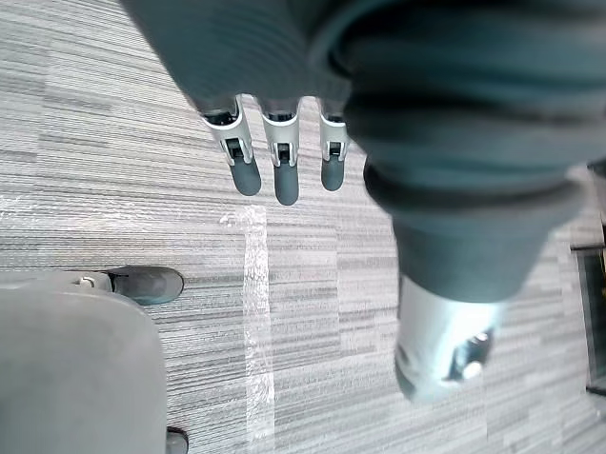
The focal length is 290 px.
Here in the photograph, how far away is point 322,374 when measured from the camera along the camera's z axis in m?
0.61

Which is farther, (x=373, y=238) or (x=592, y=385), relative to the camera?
(x=592, y=385)

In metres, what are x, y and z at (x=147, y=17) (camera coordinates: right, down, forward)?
(-0.030, -0.041, 0.058)

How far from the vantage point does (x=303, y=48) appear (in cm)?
6.2

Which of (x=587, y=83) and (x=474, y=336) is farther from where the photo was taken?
(x=474, y=336)

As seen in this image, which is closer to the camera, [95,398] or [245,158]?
[245,158]

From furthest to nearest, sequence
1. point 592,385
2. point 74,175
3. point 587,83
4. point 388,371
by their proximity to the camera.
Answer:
point 592,385
point 388,371
point 74,175
point 587,83

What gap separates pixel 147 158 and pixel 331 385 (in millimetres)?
583

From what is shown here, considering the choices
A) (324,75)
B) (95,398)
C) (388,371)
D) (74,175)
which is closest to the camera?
(324,75)

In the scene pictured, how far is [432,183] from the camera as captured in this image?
0.167 feet

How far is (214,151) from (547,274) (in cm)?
113.6

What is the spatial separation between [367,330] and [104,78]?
719mm

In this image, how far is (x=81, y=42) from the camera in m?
0.51

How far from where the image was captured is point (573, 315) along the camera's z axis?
3.285 ft

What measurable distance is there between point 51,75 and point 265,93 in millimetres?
616

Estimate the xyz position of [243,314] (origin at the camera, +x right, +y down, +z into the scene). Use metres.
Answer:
(-0.116, 0.170, 0.558)

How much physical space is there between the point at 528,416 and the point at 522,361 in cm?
16.7

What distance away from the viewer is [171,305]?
51.5cm

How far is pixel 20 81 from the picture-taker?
47.4 centimetres

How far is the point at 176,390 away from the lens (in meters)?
0.50

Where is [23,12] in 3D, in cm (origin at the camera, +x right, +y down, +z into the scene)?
(-46.7, -35.8, 48.6)

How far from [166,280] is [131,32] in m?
0.46

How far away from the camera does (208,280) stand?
54.2 cm
